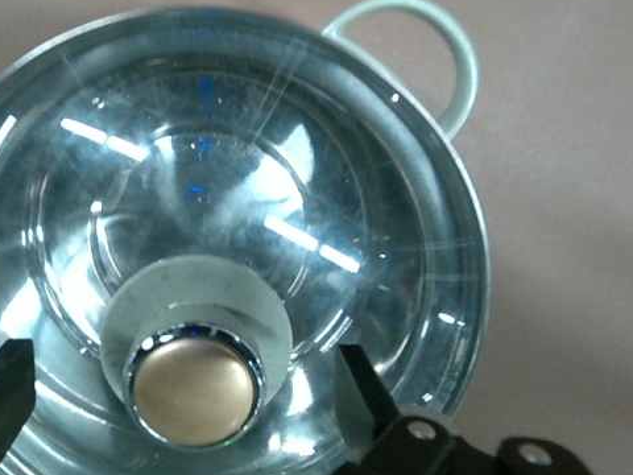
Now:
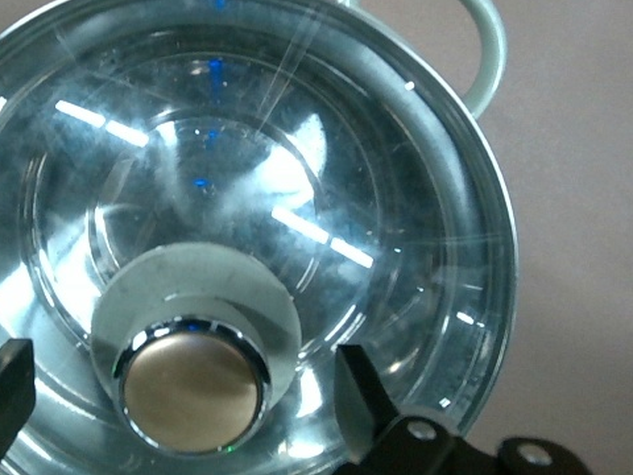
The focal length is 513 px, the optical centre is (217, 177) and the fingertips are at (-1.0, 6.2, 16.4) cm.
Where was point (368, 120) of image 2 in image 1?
[353, 136]
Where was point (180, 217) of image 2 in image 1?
[177, 226]
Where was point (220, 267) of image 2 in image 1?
[219, 277]
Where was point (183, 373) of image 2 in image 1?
[186, 374]
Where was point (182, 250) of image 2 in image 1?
[184, 262]
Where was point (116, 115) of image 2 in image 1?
[117, 131]
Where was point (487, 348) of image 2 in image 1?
[463, 348]
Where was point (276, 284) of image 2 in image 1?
[269, 292]
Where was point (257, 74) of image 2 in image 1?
[250, 92]
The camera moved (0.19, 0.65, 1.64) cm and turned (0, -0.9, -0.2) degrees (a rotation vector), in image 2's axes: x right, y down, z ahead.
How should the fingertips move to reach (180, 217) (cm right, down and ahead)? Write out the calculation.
Match in image 1: (177, 226)
Lens distortion: small
Corrected for the turn = (177, 226) rotated by (0, 0.9, 0.2) degrees = (185, 226)
Shift in y = 226 - 217 = 9 px, too small to triangulate
Depth: about 29.3 cm
Right of the camera = (x - centre x) * depth / focal length = (180 - 217) * 29.3 / 513 = -2.1 cm
Down from the camera = (y - centre y) * depth / focal length = (217 - 177) * 29.3 / 513 = 2.3 cm
Offset = (right, down, depth) - fingertips = (-2.1, 2.3, 29.3) - (-1.0, 6.2, 16.4) = (-1.1, -3.9, 12.9) cm
Between the fingers? no
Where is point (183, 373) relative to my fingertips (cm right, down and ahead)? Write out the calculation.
Match in image 1: (186, 374)
Lens distortion: small
Corrected for the turn = (186, 374) rotated by (0, 0.9, 0.2) degrees = (193, 374)
Shift in x = 193 - 183 = 10 px
Pixels from centre = 193 - 217 = -24 px
Depth = (focal length * move right - pixels from centre * move ahead) / shift = (513 * 0.19 - (-24) * 1.64) / 10 = (97.47 - (-39.36)) / 10 = 136.83 / 10 = 13.7 cm
Right of the camera = (x - centre x) * depth / focal length = (183 - 217) * 13.7 / 513 = -0.9 cm
Down from the camera = (y - centre y) * depth / focal length = (373 - 177) * 13.7 / 513 = 5.2 cm
Offset = (right, down, depth) - fingertips = (-0.9, 5.2, 13.7) - (-1.0, 6.2, 16.4) = (0.1, -1.0, -2.7) cm
Between the fingers? maybe
